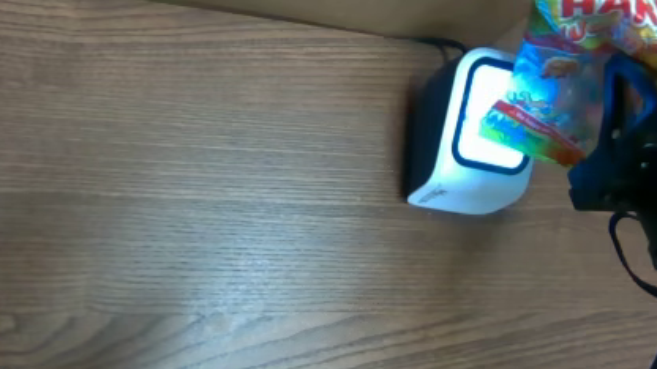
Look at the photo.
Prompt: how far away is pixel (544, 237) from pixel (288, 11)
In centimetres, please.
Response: 32.3 centimetres

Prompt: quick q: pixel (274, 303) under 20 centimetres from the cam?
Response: no

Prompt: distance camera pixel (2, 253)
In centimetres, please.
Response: 34.3 centimetres

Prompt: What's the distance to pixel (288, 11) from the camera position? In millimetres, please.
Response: 460 millimetres

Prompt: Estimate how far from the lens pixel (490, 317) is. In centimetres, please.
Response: 47.2 centimetres

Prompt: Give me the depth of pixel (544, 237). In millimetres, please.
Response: 514 millimetres

